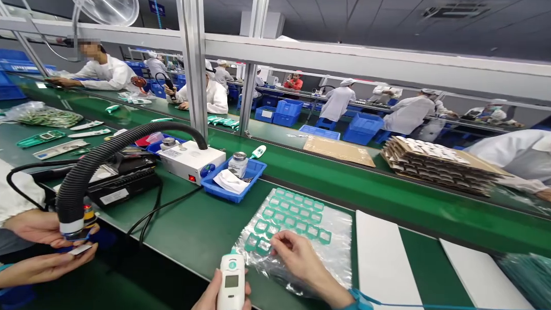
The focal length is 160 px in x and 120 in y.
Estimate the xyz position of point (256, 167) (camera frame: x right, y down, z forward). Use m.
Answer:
(-0.071, 0.062, 0.591)

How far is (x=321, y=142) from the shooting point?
3.349 feet

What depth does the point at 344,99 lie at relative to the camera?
3251 mm

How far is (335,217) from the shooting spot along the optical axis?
0.461m

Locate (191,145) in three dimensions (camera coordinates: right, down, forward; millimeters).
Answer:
(-286, -44, 517)

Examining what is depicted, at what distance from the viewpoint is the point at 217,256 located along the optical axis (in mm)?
322

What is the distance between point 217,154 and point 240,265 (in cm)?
37.0

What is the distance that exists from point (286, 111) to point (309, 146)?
2511 mm

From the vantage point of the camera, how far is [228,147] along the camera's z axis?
1094 mm

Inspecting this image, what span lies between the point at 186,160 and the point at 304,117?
4137 millimetres

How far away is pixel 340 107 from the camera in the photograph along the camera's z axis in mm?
3299

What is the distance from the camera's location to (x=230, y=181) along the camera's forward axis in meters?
0.506

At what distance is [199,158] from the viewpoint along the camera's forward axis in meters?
0.469

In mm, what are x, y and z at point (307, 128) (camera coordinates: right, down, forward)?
(362, -406, 1920)

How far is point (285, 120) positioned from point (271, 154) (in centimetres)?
280.7

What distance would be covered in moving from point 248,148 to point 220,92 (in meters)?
0.739

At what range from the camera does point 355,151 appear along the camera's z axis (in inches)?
39.67
